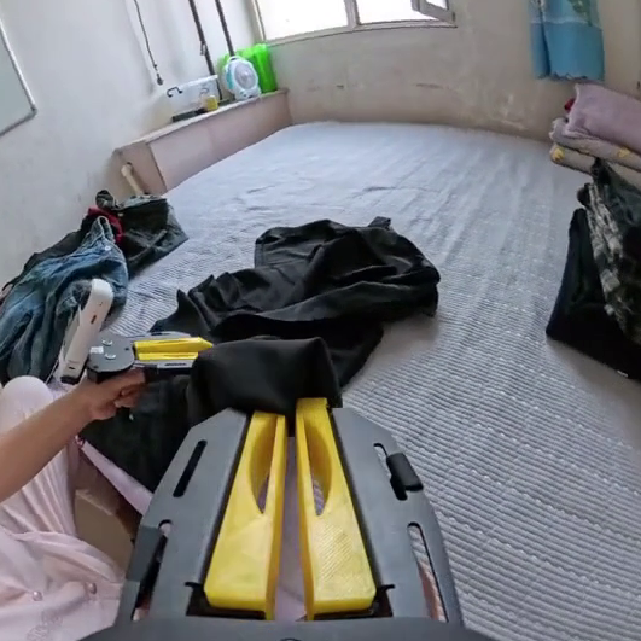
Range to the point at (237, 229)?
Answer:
109.9 centimetres
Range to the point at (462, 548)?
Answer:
33.1 centimetres
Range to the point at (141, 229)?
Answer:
106.0 centimetres
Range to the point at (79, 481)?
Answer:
61.1 centimetres
